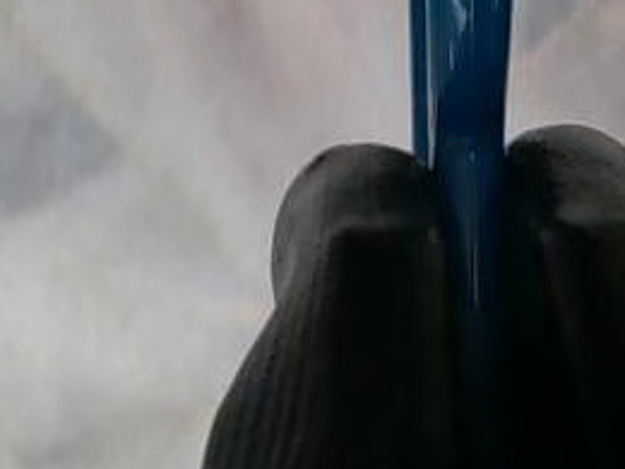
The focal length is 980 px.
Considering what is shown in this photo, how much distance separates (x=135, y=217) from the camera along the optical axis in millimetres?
750

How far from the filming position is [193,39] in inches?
27.51

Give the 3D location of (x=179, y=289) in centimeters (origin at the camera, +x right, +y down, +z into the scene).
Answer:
(-9.9, 4.0, 75.2)

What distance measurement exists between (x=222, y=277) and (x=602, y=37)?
326mm

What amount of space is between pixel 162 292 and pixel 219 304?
47 mm

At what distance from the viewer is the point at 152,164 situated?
0.734 metres

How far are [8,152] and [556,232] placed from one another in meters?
0.741

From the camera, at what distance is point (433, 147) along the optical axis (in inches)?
3.71

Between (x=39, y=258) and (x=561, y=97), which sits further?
(x=39, y=258)

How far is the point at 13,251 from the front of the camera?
30.88 inches

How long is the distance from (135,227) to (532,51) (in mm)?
325

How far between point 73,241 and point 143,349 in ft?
0.325

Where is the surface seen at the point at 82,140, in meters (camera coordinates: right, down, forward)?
(-0.172, -0.072, 0.746)

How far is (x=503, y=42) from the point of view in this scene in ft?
0.286

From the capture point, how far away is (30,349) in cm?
80.0

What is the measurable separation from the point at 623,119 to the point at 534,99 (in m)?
0.060

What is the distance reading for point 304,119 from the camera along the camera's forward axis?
69.0 cm

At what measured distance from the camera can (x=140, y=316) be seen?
2.512 feet

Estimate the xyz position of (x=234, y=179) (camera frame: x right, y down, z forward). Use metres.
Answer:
(-0.056, -0.041, 0.716)

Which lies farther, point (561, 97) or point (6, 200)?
point (6, 200)
